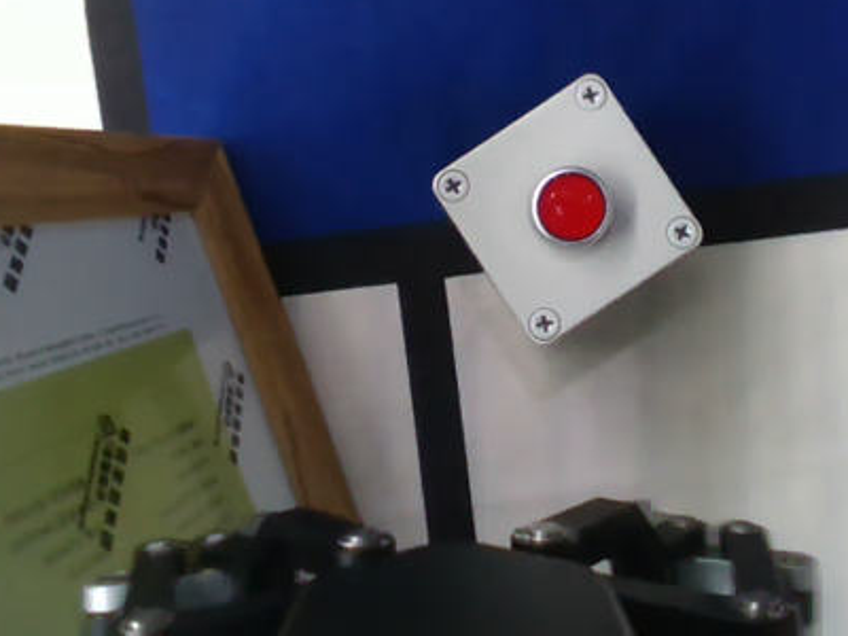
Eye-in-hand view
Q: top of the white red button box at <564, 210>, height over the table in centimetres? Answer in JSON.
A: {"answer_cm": 9.6}
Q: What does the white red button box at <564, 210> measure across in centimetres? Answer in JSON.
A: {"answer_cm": 7.3}
